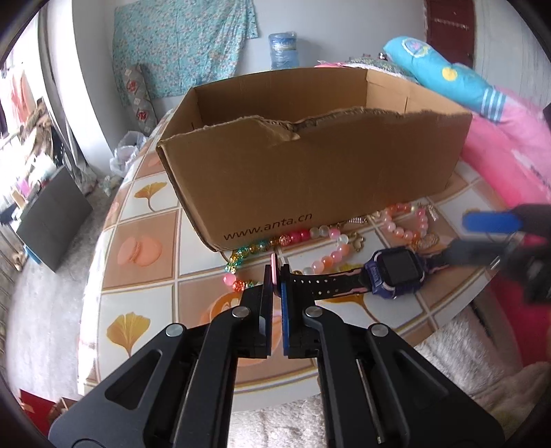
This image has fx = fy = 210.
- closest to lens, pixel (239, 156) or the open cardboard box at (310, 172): pixel (239, 156)
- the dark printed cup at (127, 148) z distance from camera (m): no dark printed cup in view
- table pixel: (138, 283)
